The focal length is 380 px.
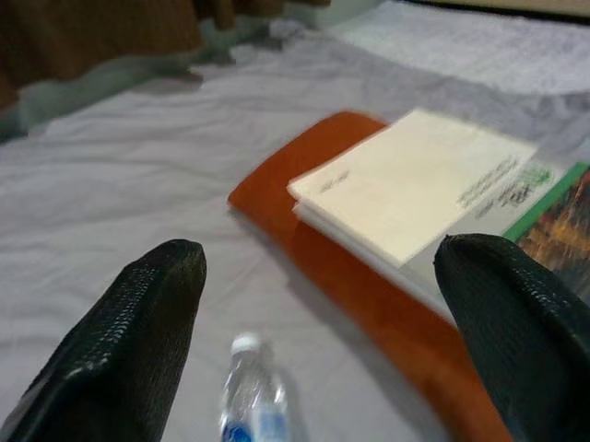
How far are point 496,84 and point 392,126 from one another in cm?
47.8

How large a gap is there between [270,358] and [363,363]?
0.297 ft

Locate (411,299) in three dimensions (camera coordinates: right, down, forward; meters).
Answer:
(0.092, 0.065, 0.301)

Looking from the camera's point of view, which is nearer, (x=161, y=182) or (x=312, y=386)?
(x=312, y=386)

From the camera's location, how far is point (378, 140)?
1.364ft

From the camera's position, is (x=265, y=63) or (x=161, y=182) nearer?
(x=161, y=182)

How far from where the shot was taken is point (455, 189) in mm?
335

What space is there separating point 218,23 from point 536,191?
77.5cm

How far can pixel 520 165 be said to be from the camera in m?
0.344

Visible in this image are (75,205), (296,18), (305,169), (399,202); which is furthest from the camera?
(296,18)

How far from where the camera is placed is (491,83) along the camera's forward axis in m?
0.769

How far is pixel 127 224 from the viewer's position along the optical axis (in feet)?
1.777

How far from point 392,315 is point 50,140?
728 millimetres

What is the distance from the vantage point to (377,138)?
1.376 feet

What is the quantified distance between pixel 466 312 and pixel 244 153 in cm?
59.5

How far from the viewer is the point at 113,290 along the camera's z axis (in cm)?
6.9

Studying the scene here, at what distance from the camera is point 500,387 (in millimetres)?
75

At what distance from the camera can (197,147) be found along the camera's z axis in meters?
0.676

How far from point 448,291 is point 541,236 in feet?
0.770

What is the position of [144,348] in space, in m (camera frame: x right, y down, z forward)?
(-0.026, 0.022, 0.063)

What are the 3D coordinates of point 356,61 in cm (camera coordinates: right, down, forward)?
(13.9, -37.2, 87.5)

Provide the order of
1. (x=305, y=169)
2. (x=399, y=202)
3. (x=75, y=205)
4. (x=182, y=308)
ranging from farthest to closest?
1. (x=75, y=205)
2. (x=305, y=169)
3. (x=399, y=202)
4. (x=182, y=308)

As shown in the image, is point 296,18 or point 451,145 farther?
point 296,18
